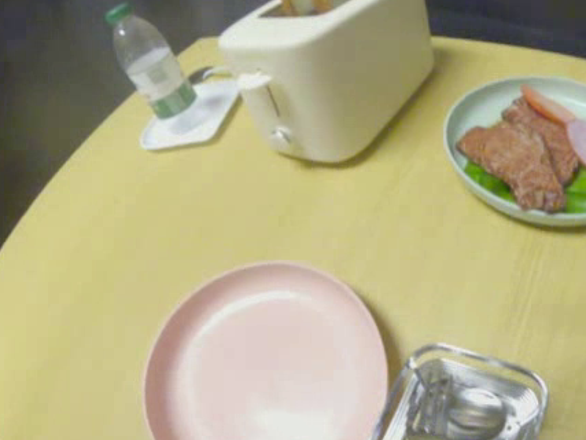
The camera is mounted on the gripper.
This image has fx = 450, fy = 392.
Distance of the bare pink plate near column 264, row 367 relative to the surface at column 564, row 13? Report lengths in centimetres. 65.4
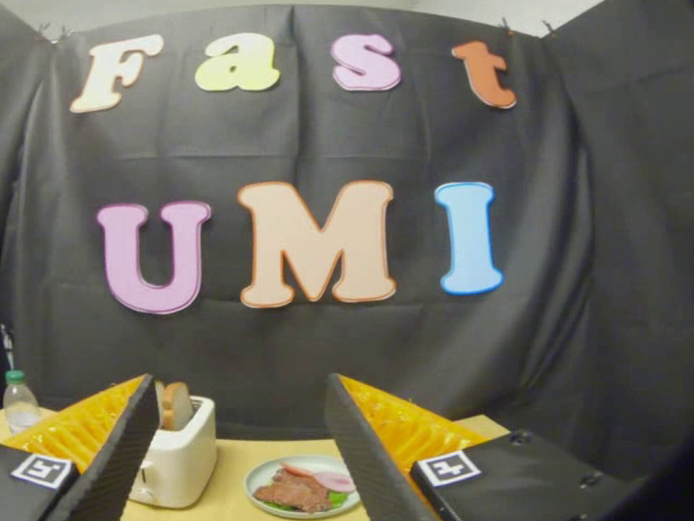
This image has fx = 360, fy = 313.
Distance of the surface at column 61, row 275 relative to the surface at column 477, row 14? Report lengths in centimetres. 194.1
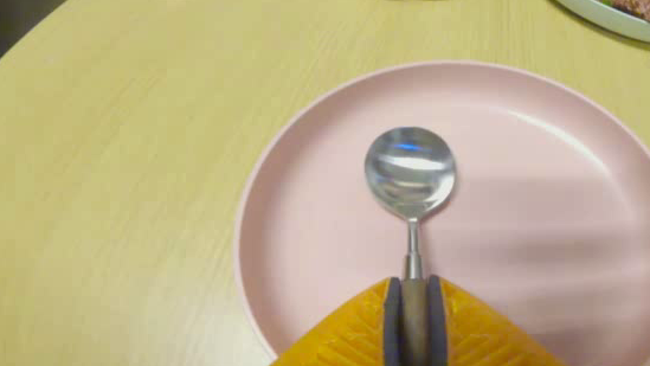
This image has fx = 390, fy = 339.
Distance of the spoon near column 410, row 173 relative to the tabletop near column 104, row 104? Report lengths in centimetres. 24.6
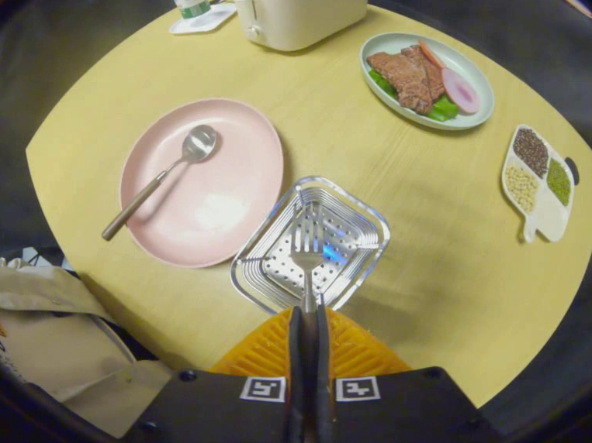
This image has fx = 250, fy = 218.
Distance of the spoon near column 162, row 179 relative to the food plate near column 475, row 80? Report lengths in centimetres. 47.7
